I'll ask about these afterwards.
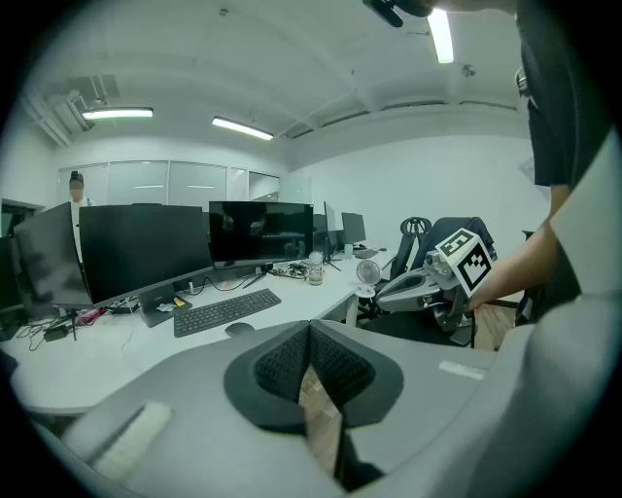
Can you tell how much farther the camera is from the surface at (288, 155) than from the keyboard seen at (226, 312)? 3.33 m
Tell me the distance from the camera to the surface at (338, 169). 2.99 m
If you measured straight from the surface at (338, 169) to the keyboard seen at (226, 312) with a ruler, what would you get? 3.33 m
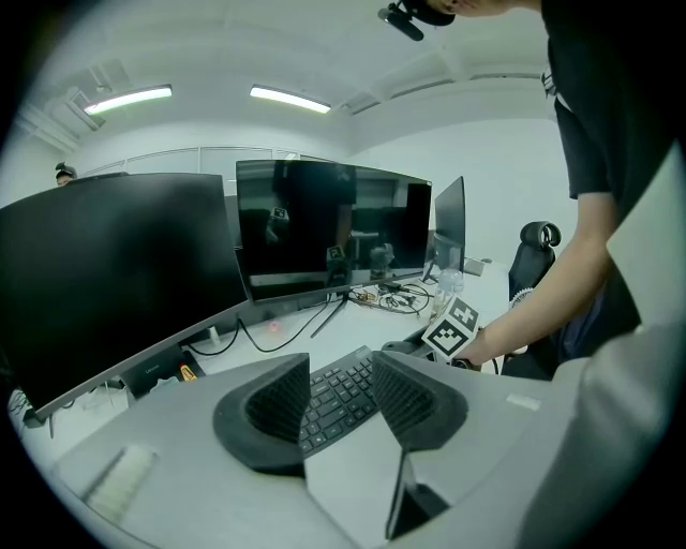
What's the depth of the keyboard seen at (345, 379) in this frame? 0.28 m
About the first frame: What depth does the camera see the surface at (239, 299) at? 0.57 m
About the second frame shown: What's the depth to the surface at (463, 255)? 0.45 m
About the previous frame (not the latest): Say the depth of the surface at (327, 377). 0.08 m
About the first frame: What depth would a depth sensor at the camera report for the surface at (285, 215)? 0.86 m
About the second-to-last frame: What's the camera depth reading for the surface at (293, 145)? 3.80 m
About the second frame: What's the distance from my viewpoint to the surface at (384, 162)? 2.68 m
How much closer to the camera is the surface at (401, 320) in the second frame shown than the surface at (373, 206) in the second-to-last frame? 2.12 m
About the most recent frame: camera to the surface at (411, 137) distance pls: 2.19 m
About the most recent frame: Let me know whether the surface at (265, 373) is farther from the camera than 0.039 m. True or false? true
